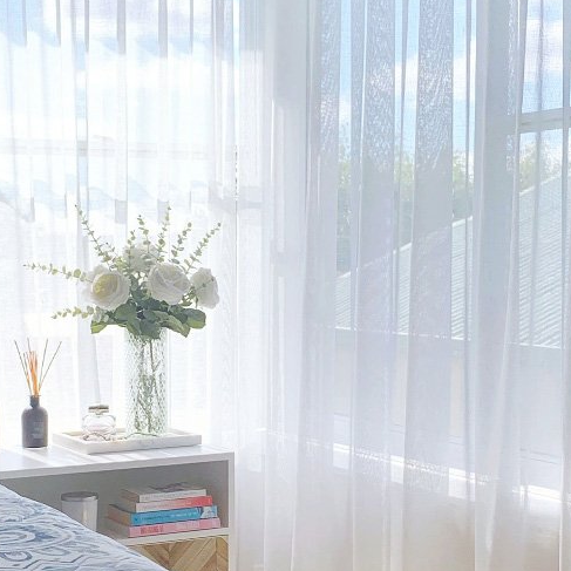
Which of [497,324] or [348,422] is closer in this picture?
[497,324]

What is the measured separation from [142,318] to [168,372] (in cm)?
28

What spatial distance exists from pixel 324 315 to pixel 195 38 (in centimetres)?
91

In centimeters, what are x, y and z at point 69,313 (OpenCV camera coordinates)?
(-59, 8, 343)

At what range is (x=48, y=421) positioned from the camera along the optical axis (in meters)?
3.42

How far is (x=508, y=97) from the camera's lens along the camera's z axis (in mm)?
2933

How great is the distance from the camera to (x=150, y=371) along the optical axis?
11.4 ft

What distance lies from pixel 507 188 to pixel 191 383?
1299 millimetres

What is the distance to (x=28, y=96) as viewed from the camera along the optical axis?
348 cm

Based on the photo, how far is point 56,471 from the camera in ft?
10.2

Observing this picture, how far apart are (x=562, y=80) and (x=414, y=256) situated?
59cm

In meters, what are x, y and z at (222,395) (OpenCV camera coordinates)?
(-0.19, 0.33, 3.83)

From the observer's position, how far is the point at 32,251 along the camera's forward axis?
348 cm

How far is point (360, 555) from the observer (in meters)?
3.38

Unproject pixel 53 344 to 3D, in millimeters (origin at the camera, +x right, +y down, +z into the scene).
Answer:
(-653, 165, 3556)

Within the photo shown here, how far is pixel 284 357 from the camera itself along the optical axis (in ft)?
12.3

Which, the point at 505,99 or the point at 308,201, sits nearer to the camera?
the point at 505,99

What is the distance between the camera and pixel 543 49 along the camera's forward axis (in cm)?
283

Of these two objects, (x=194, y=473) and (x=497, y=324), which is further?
(x=194, y=473)

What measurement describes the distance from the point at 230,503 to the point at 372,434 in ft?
1.42

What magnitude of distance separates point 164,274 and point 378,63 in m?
0.78
